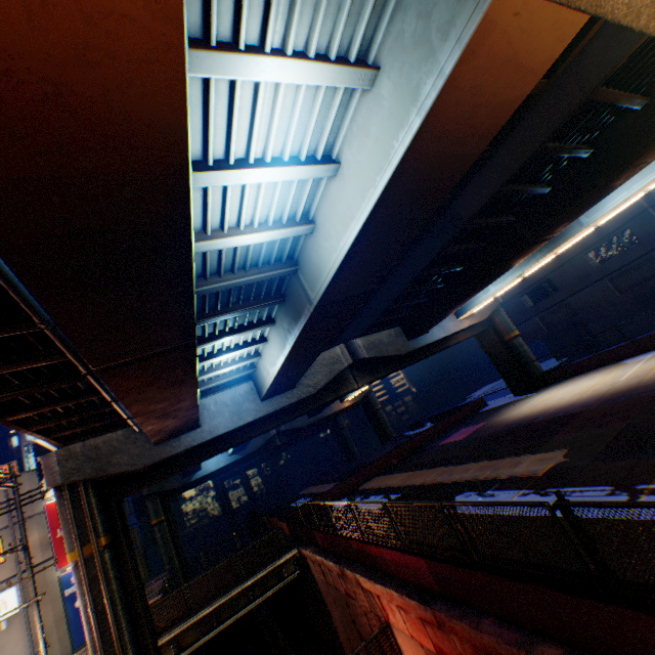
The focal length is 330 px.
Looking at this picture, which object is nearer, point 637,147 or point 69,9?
point 69,9

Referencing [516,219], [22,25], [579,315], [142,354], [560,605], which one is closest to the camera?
[22,25]

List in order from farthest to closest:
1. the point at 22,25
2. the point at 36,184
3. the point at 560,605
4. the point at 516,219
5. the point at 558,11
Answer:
the point at 516,219
the point at 560,605
the point at 558,11
the point at 36,184
the point at 22,25

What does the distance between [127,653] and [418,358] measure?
21567 mm

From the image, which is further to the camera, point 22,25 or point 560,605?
point 560,605

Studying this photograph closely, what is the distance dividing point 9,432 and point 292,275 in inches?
2268

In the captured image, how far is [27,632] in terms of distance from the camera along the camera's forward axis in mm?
19625

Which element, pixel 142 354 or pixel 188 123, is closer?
pixel 188 123

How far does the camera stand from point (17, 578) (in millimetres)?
20484

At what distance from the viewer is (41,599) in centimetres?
2030

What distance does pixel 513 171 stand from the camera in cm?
1116

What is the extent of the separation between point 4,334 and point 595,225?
24.7 m

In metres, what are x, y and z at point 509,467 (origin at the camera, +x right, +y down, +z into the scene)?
(7.36, 5.66, 13.27)

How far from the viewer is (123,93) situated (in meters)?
2.86

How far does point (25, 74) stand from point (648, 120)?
15.7 m

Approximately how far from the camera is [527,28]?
4.22 metres

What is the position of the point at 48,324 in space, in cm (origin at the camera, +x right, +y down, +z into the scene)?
(-486, -4, 570)

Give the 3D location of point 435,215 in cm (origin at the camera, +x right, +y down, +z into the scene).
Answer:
(378, -392, 1147)

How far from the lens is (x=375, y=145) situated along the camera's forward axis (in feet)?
18.8

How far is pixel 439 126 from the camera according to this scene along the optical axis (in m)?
5.11

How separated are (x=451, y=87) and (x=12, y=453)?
207ft

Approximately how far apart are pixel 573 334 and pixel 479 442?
1066 inches

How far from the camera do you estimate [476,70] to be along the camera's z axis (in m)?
4.45
